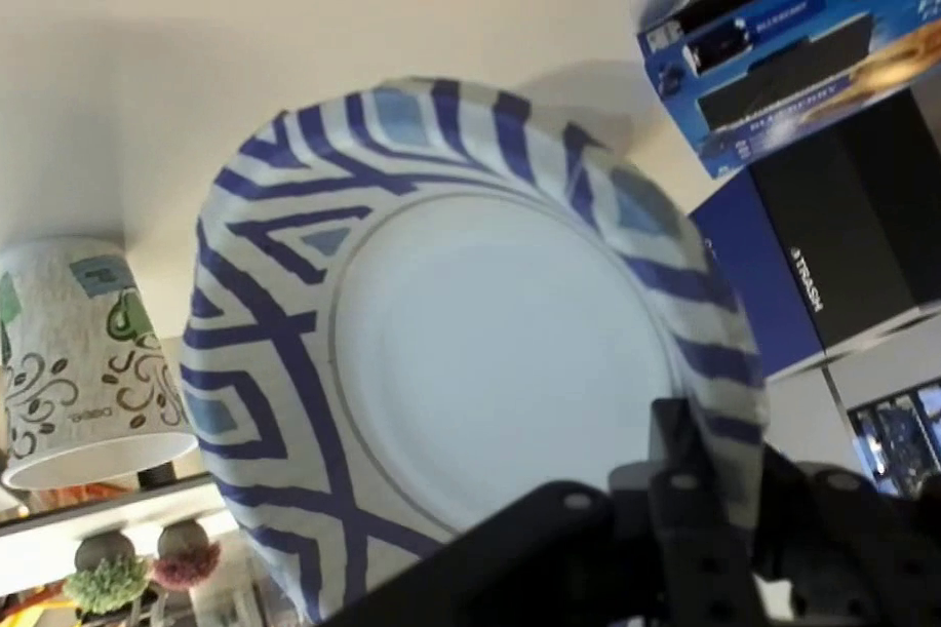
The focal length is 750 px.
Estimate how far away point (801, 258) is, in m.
2.301
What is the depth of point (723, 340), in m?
0.127
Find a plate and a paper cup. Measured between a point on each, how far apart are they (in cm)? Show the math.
Plate: at (460, 288), depth ≈ 19.5 cm
Paper cup: at (94, 408), depth ≈ 36.1 cm
Gap in the image plane ≈ 19.9 cm
Depth gap = 36.1 - 19.5 = 16.6 cm
Total distance = √(gap in the image plane² + depth gap²) = √(19.9² + 16.6²) = 25.9 cm
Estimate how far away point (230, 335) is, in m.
0.197
